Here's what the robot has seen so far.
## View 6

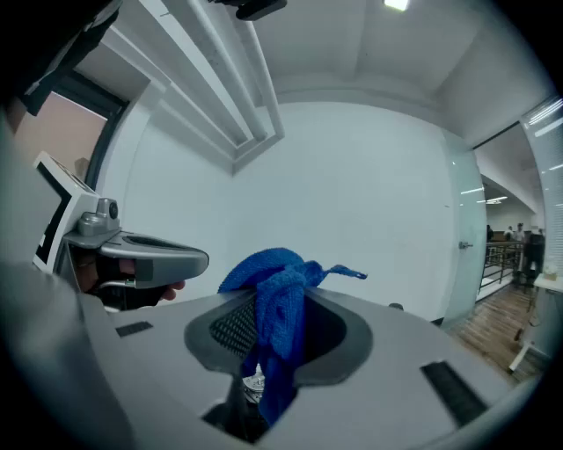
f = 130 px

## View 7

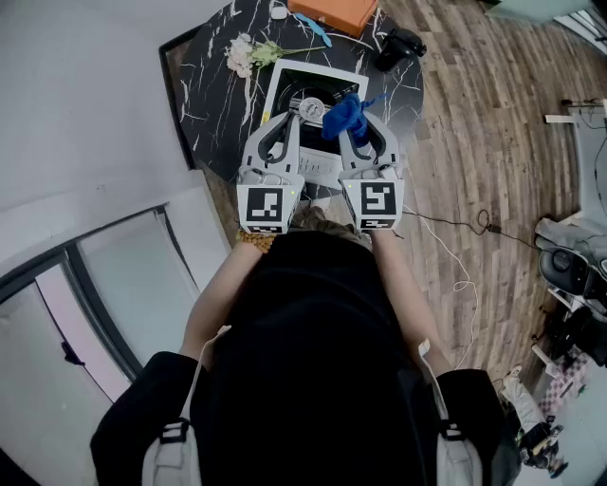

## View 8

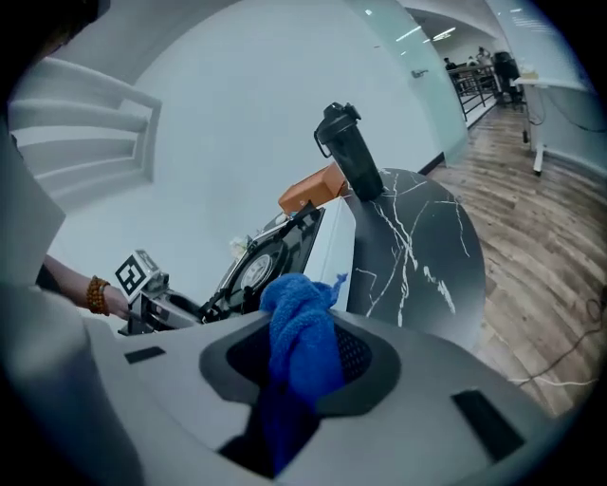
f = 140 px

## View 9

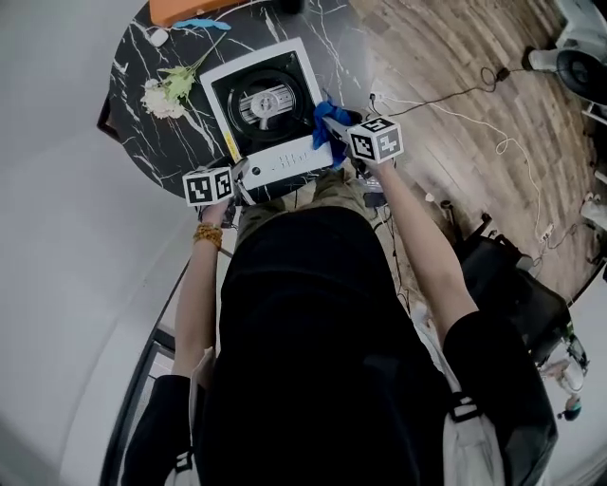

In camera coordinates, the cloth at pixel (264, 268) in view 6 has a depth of 9.5 centimetres.
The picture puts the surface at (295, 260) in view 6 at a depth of 10.0 centimetres.
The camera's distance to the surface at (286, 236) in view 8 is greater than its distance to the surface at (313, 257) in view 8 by 7.7 centimetres.
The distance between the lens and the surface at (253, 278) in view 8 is 21.6 centimetres.
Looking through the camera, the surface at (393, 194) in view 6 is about 100.6 centimetres away.
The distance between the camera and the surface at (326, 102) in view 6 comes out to 124.4 centimetres.
